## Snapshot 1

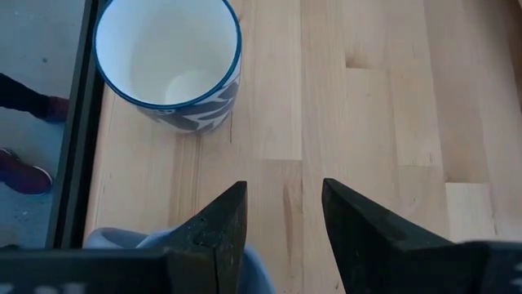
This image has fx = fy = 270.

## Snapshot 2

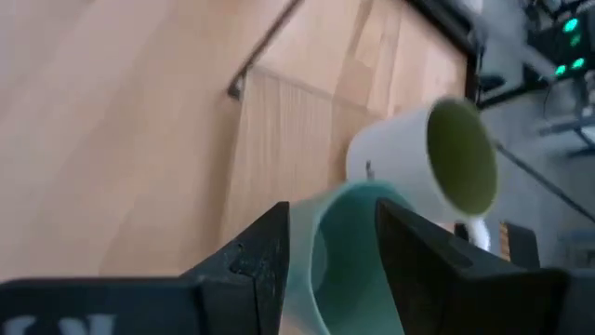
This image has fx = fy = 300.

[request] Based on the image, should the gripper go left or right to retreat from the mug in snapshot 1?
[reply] right
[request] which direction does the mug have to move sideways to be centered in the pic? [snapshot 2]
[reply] left
